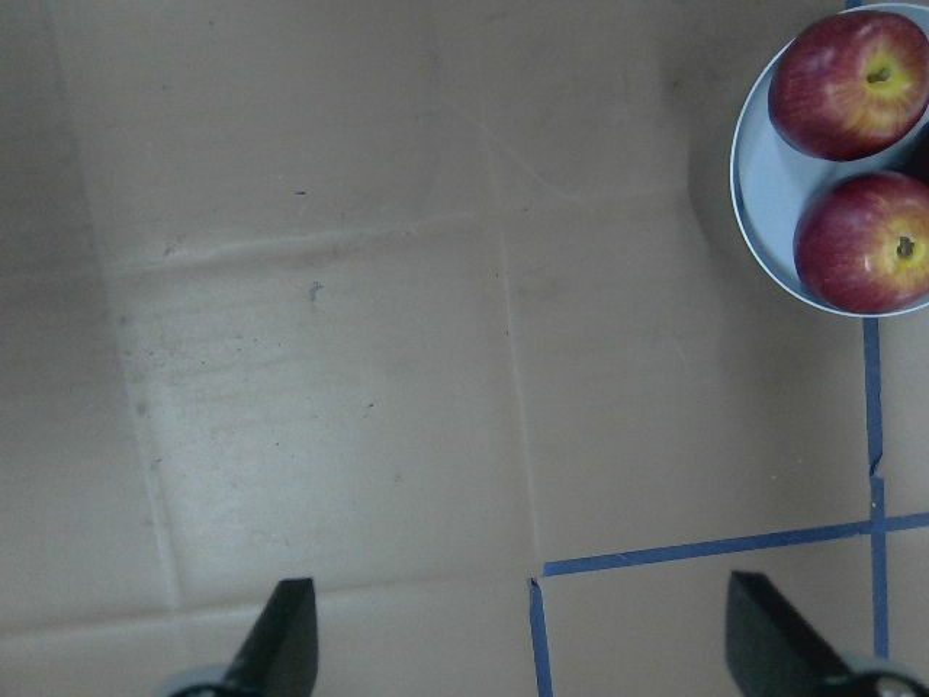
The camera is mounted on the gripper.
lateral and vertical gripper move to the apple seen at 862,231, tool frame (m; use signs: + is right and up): [+0.201, +0.103]
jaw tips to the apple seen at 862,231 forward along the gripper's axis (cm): 21.2
